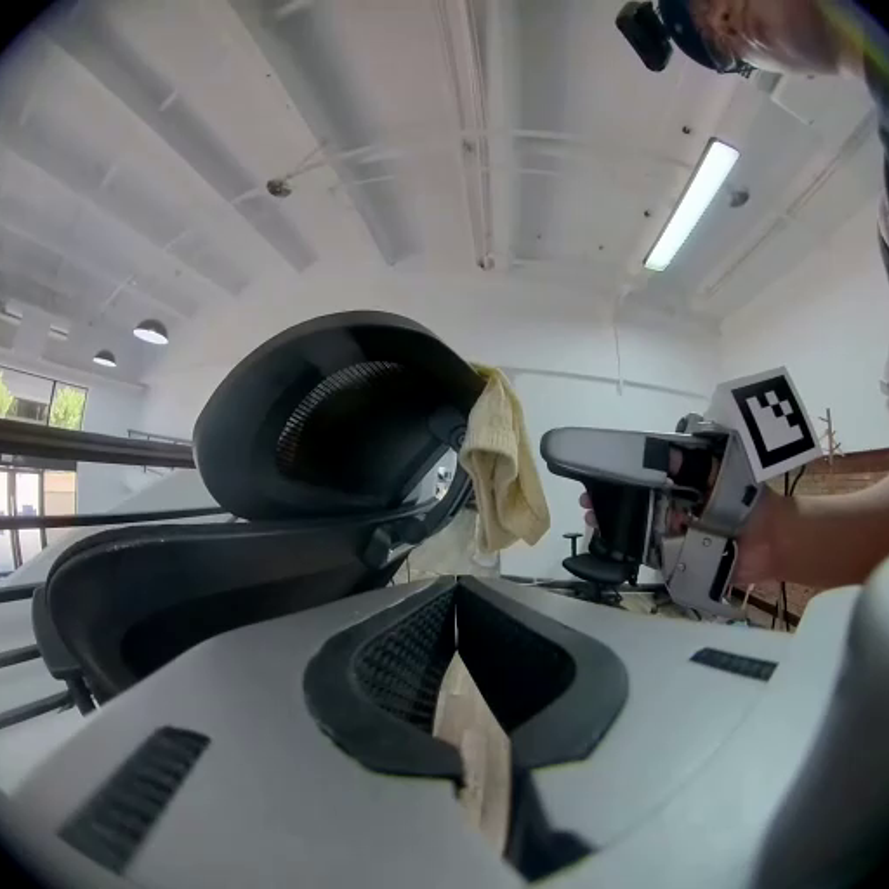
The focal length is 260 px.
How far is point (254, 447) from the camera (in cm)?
14.0
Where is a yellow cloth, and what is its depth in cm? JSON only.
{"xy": [497, 455], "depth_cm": 18.9}
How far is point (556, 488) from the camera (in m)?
2.490
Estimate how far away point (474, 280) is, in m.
2.778
